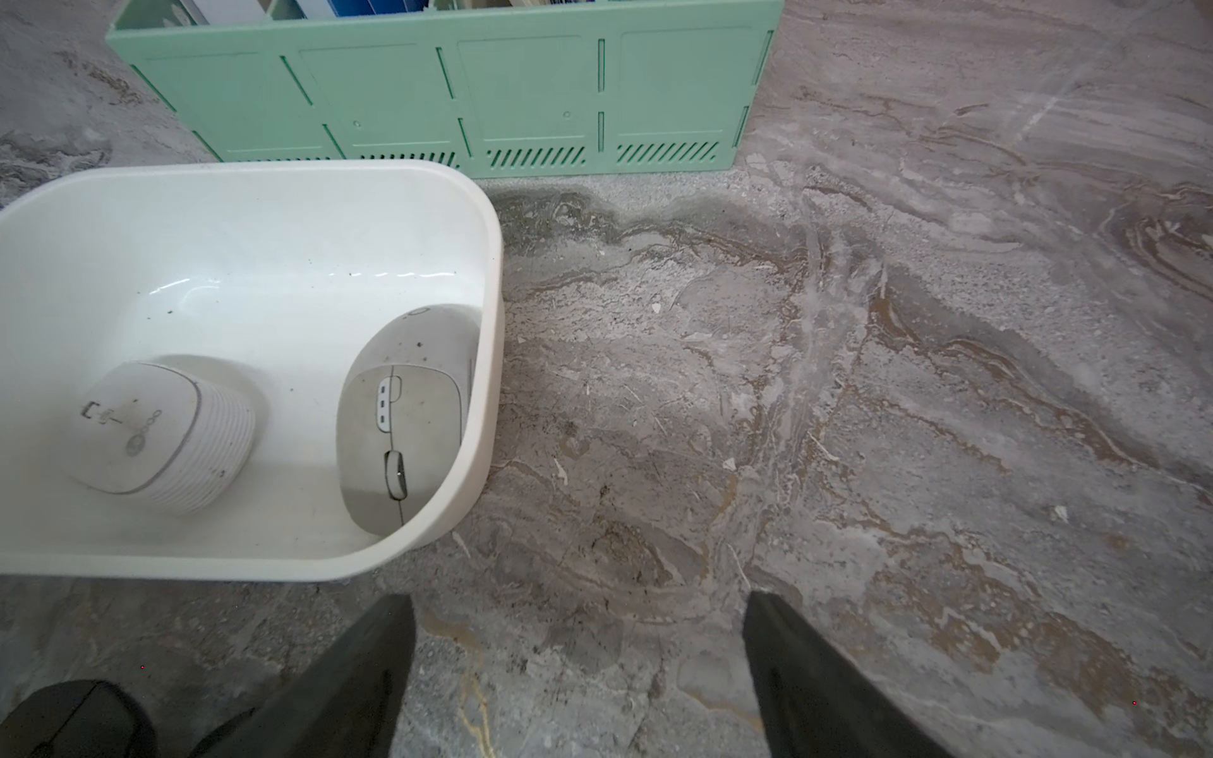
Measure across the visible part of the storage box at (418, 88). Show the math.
True size ≈ 32.7 cm
Edges: (153, 88), (756, 88)
Apparent size = 756 - 153 = 603 px
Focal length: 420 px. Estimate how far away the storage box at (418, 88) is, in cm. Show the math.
Distance from the camera = focal length × true size / apparent size = 420 × 32.7 / 603 = 22.8 cm
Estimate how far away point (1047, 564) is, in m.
0.183
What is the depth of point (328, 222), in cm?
23.0
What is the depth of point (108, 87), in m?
0.347
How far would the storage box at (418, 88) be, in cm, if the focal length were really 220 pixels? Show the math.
Distance from the camera = focal length × true size / apparent size = 220 × 32.7 / 603 = 11.9 cm
